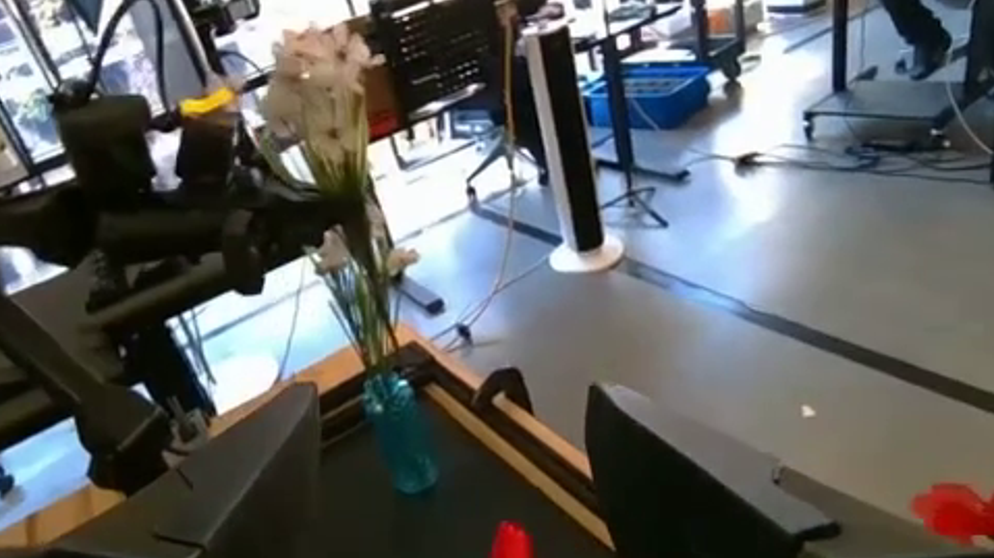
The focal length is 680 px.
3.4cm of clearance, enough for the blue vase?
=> Nope.
